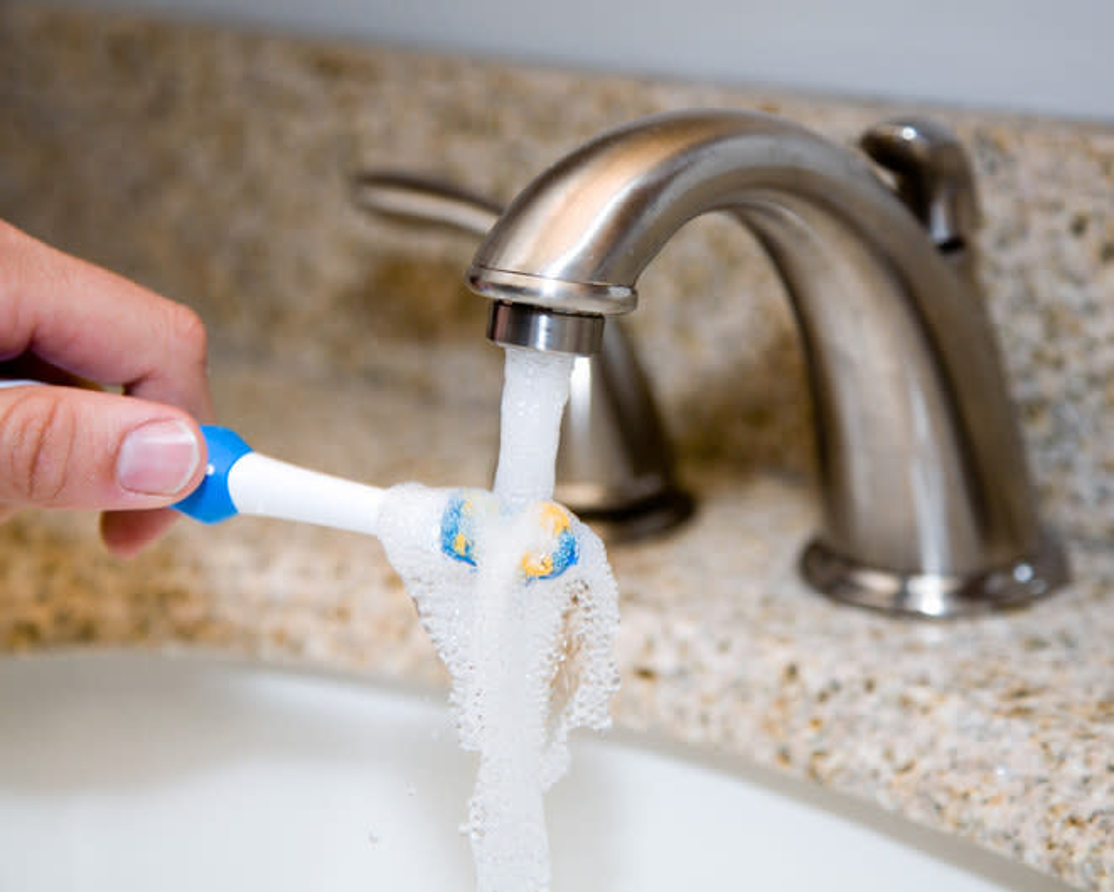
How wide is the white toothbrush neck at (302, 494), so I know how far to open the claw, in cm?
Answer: Approx. 1.0 centimetres
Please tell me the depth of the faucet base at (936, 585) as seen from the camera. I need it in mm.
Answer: Approx. 443 millimetres
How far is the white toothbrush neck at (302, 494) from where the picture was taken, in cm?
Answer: Approx. 38.5 centimetres
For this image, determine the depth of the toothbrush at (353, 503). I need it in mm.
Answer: Approx. 385 millimetres
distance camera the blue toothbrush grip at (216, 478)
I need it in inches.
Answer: Approx. 15.3 inches
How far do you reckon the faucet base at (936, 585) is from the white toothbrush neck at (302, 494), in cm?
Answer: Approx. 15.2 centimetres
